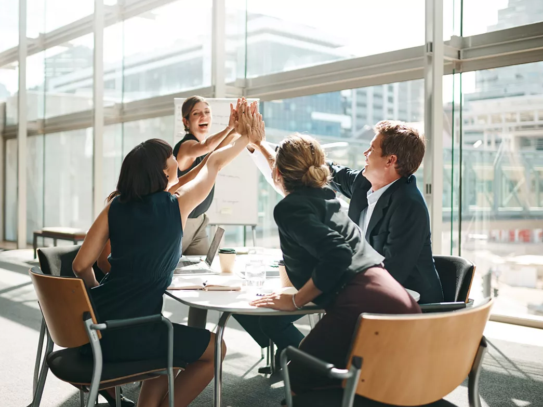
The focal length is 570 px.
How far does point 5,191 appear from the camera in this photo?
10117 millimetres

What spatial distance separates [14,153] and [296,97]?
6175 millimetres

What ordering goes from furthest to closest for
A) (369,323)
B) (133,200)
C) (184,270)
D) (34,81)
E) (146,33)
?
(34,81), (146,33), (184,270), (133,200), (369,323)

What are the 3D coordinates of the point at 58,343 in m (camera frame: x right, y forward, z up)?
(-0.83, 2.18, -0.54)

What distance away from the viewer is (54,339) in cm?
222

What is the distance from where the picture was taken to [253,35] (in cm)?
663

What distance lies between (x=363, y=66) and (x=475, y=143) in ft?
4.24

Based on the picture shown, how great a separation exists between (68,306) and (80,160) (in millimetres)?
7134

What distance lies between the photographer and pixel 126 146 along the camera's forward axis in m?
7.90

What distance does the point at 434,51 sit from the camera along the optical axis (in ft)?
15.4

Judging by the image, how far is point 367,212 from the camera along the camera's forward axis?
279cm

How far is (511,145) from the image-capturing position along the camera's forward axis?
4780 millimetres

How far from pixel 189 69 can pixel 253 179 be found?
2.11 meters

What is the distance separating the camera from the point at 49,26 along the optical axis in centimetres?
923

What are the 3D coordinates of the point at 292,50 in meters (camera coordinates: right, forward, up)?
(0.23, 6.21, 1.68)

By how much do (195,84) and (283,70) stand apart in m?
1.33

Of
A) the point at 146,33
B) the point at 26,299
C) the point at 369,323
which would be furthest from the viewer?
the point at 146,33

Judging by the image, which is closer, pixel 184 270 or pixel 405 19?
pixel 184 270

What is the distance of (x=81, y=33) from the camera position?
844 centimetres

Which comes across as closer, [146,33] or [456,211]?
[456,211]

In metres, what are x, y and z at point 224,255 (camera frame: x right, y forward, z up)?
(-0.23, 2.77, -0.26)

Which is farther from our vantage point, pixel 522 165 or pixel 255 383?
pixel 522 165

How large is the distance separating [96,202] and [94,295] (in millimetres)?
5868
